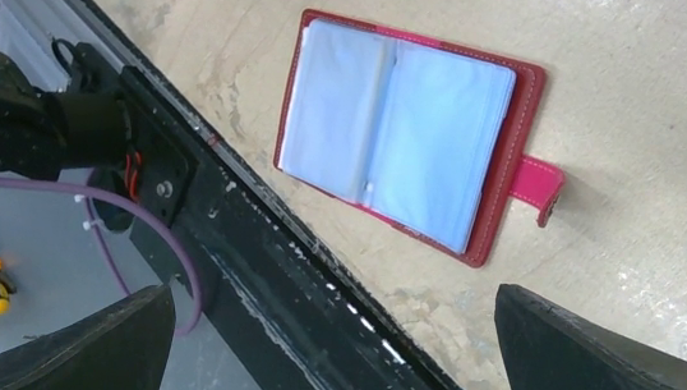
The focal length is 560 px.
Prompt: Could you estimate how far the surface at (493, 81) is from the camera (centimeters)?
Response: 26.2

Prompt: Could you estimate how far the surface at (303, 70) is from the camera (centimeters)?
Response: 34.2

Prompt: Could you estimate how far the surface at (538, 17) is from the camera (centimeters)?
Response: 25.6

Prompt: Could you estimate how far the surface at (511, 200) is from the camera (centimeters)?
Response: 27.3

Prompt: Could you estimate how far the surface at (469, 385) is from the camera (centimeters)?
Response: 30.1

